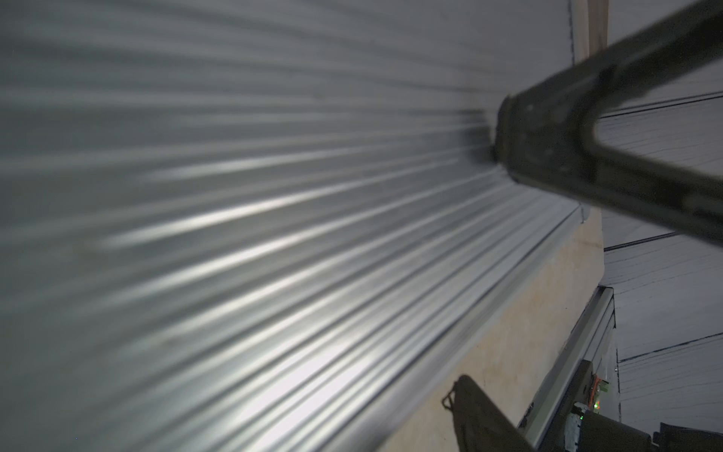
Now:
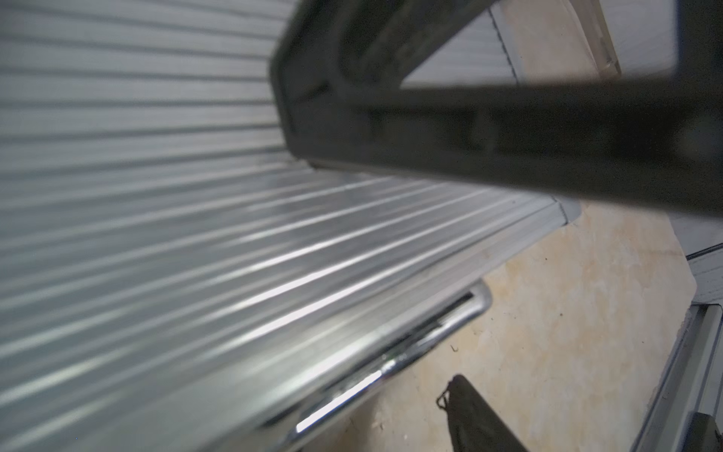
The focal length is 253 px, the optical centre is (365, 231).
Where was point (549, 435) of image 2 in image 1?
[502, 366]
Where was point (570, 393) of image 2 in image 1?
[519, 338]
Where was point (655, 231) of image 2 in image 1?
[592, 226]
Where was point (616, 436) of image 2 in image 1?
[538, 371]
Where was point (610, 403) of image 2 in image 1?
[539, 348]
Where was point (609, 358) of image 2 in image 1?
[545, 316]
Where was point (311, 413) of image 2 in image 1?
moved
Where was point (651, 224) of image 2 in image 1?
[591, 220]
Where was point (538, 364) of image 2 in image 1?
[505, 315]
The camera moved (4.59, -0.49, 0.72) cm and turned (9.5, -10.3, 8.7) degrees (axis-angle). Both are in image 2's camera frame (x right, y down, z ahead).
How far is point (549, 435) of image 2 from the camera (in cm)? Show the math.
In image 1: (502, 366)
Lens distortion: small, but non-square pixels can throw off triangulation
Depth ~ 15.0 cm
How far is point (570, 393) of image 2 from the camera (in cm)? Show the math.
In image 1: (519, 338)
Lens distortion: small, but non-square pixels can throw off triangulation
Depth ~ 16.6 cm
